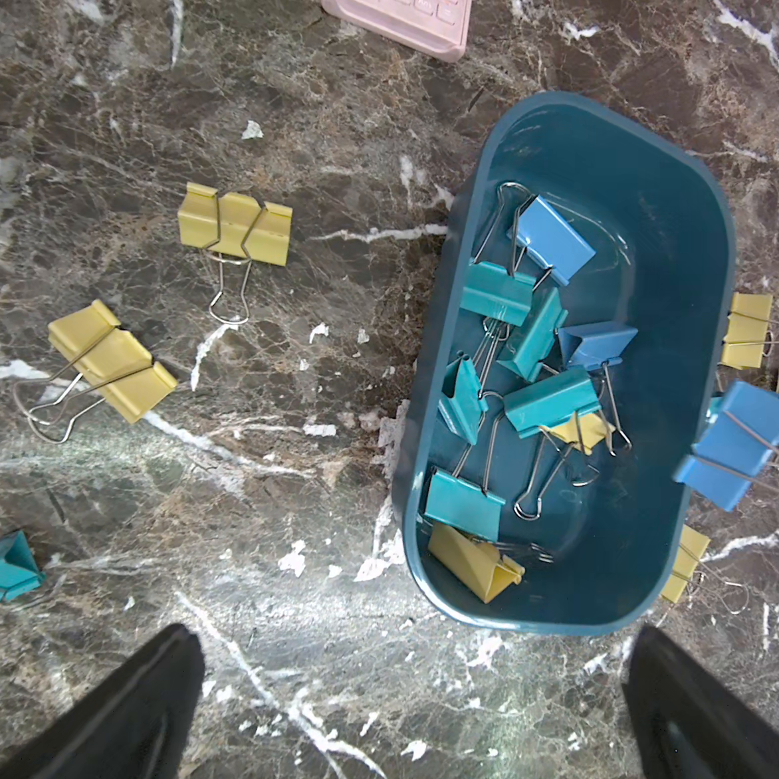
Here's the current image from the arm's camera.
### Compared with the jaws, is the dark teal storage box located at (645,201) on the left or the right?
Right, as far as I can tell.

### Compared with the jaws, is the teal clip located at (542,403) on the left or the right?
Right, as far as I can tell.

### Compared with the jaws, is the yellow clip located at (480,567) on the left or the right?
Right, as far as I can tell.

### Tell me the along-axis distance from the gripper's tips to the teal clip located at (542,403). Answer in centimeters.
About 17.0 centimeters along the axis.

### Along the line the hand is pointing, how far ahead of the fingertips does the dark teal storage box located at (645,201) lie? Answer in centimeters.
22.5 centimeters along the approach axis.

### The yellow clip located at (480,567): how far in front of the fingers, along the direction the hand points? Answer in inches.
4.0 inches or so.

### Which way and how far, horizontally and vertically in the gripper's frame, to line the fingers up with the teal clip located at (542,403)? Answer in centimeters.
The sideways and vertical offset from the gripper's axis to the teal clip located at (542,403) is 7.8 centimeters right and 3.4 centimeters down.

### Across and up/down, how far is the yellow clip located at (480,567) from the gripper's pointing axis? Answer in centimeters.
It's 3.5 centimeters right and 8.6 centimeters down in the gripper's frame.

